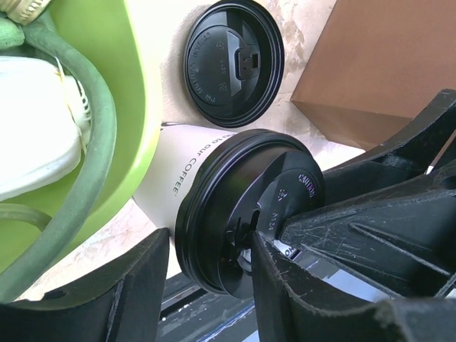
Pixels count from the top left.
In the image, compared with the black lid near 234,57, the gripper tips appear lower.
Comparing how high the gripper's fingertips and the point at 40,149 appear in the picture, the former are lower.
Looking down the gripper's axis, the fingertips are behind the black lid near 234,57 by 0.153 metres.
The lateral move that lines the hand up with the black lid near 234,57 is 0.017 metres to the right.
